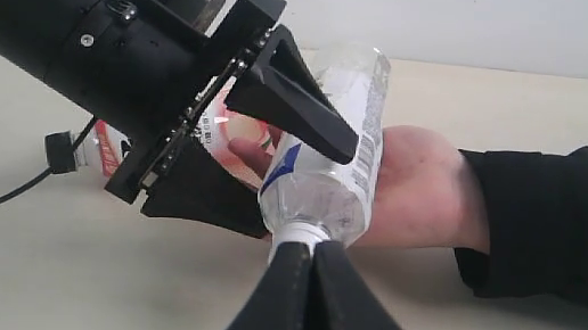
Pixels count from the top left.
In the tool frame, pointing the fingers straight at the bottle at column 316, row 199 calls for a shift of 3 mm to the right and 28 mm down.
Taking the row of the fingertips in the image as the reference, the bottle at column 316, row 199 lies above it.
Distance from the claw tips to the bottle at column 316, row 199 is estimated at 97 mm.
